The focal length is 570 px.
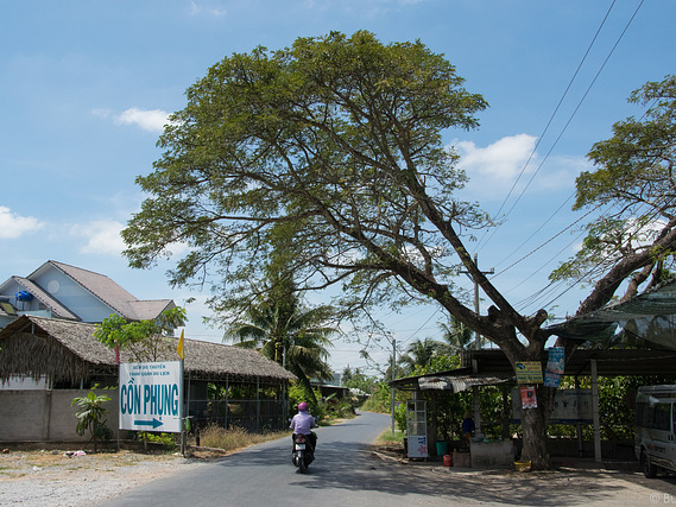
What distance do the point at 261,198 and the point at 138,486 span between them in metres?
7.27

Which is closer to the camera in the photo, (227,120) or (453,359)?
(227,120)

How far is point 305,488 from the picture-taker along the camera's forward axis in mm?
9869

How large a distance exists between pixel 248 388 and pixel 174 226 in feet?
63.8

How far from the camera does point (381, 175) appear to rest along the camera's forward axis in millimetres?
13820

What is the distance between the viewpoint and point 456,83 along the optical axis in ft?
42.7

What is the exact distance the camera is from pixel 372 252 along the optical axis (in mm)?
14099

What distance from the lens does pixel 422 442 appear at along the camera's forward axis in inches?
629

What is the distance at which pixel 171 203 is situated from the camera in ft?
46.9

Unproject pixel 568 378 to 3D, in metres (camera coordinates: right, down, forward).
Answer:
(7.37, 3.99, 18.31)

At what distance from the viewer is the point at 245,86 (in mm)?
12932

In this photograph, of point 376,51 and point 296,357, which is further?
point 296,357

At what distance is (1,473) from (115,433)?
16.3ft

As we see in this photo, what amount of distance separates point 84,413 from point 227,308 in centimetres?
484

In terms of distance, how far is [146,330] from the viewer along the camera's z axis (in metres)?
16.4

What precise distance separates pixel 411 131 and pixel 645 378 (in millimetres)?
10143

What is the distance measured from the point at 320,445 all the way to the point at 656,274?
12.2m

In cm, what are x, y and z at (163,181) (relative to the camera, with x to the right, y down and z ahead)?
(-430, -179, 1394)

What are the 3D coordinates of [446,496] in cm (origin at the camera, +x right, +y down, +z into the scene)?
(184, 415, 973)

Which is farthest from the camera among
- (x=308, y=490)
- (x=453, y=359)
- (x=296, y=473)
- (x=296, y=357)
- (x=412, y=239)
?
(x=296, y=357)

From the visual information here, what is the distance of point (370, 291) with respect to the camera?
1557 centimetres

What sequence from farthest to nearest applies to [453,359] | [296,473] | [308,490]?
1. [453,359]
2. [296,473]
3. [308,490]

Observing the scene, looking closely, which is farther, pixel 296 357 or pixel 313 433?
pixel 296 357
